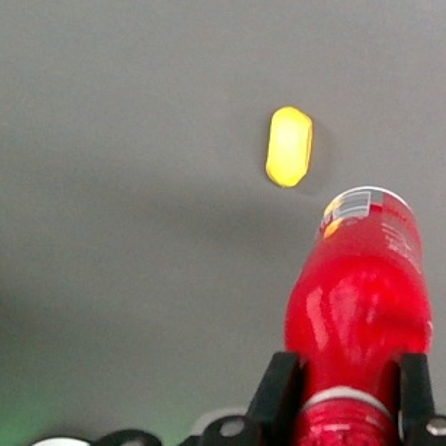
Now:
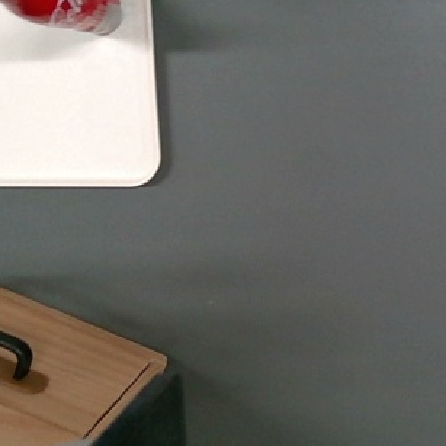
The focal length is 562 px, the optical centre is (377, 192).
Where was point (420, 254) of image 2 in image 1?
[147, 157]
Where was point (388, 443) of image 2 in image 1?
[65, 332]
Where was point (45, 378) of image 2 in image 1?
out of view
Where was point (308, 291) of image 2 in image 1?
[28, 153]
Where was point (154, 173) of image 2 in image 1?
out of view
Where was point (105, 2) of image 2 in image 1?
out of view
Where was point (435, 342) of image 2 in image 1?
[137, 248]
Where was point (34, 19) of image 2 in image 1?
out of view
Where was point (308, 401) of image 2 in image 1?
out of view
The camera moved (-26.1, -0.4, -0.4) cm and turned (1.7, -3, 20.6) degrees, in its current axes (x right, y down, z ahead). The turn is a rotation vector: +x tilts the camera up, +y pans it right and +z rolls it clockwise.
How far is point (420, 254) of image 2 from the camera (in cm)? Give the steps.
Same point in image 1: (147, 157)
Lens distortion: small
With the camera's turn undone = (147, 157) rotated by (-1.7, 3, -20.6) degrees = (185, 250)
Shift in x = 185 − 420 = -235 px
Pixels from centre = 185 − 377 = -192 px
Depth = (focal length × move right − pixels from centre × move ahead) ÷ shift = (562 × (-26.1) − (-192) × (-0.4)) ÷ (-235) = (-14668.2 − 76.8) ÷ (-235) = -14745 ÷ (-235) = 62.7 cm
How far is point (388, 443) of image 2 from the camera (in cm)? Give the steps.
Same point in image 1: (65, 332)
Lens distortion: small
With the camera's turn undone = (65, 332) rotated by (-1.7, 3, -20.6) degrees = (169, 440)
Shift in x = 169 − 388 = -219 px
Pixels from centre = 169 − 377 = -208 px
Depth = (focal length × move right − pixels from centre × move ahead) ÷ shift = (562 × (-26.1) − (-208) × (-0.4)) ÷ (-219) = (-14668.2 − 83.2) ÷ (-219) = -14751.4 ÷ (-219) = 67.4 cm
